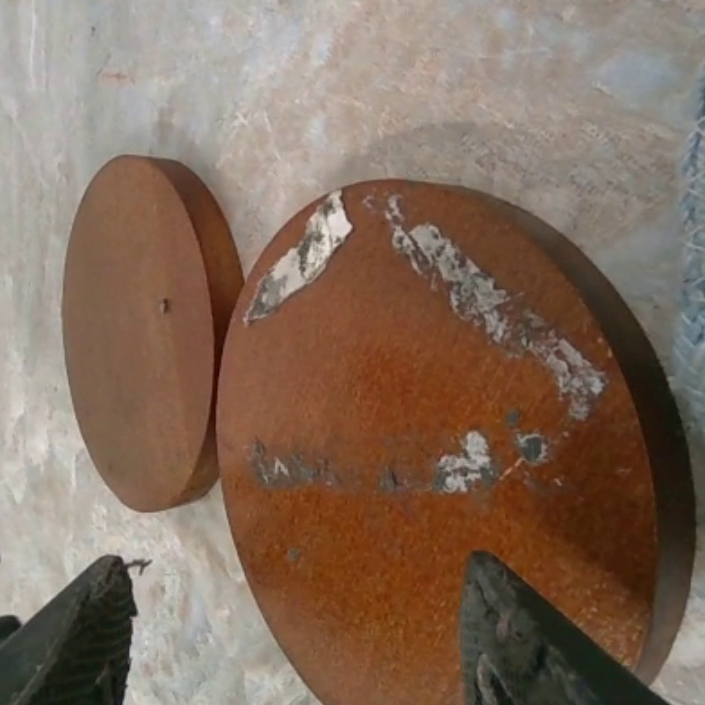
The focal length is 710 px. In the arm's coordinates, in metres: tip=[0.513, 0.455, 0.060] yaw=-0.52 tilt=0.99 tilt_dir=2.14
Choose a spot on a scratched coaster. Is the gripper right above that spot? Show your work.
Scratched coaster: at (454, 459)
Going straight down, the gripper lands at: (465, 538)
Offset right in the picture ≈ -0.002 m
Offset up in the picture ≈ 0.012 m
Picture right, in the arm's axes = (cos(yaw), sin(yaw)) = (cos(-0.52), sin(-0.52)) = (0.868, -0.497)
Picture up, in the arm's axes = (-sin(yaw), cos(yaw)) = (0.497, 0.868)
Move = offset right × picture right + offset up × picture up = -0.002 × (0.868, -0.497) + 0.012 × (0.497, 0.868) = (0.004, 0.011) m
Target = tip + move = (0.513, 0.455) + (0.004, 0.011) = (0.517, 0.466) m
Distance to move = √(0.004² + 0.011²) = 0.012 m
Lined up (within 0.02 m)? 0.012 < 0.02, so yes
